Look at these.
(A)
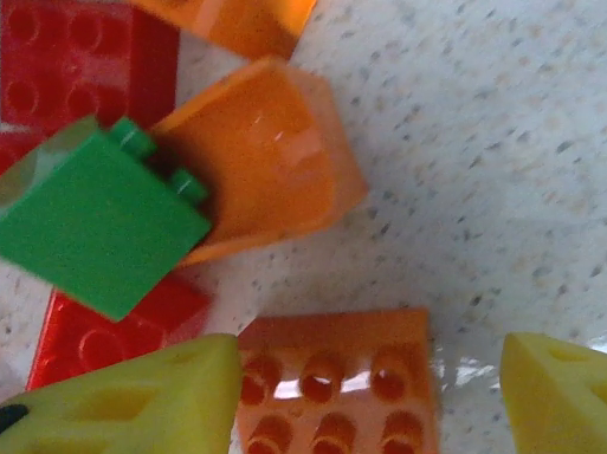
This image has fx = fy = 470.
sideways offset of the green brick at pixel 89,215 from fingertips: left 54 millimetres
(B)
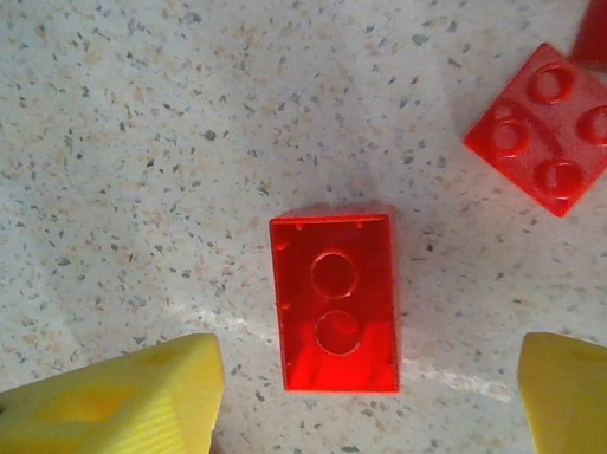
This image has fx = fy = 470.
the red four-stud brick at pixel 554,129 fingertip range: 67 millimetres
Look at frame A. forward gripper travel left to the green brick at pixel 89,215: 8 millimetres
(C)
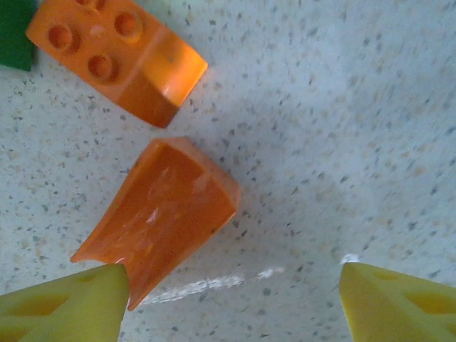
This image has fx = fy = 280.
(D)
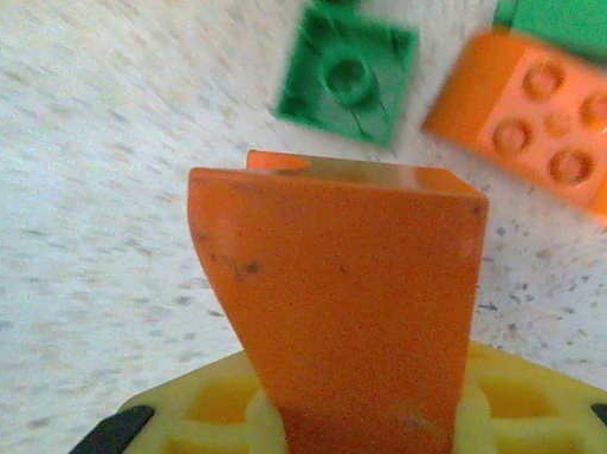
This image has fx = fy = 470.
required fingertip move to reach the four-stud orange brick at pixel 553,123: right 46 millimetres, then up 35 millimetres, then forward 42 millimetres
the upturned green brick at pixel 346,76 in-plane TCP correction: left 6 millimetres, then up 44 millimetres
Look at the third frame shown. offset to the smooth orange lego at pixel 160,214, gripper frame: left 24 millimetres, then up 19 millimetres, then forward 10 millimetres
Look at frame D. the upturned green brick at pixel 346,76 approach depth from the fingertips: 53 millimetres
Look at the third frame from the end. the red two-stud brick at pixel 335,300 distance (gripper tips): 30 millimetres
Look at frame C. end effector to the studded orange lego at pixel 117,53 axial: 32 millimetres
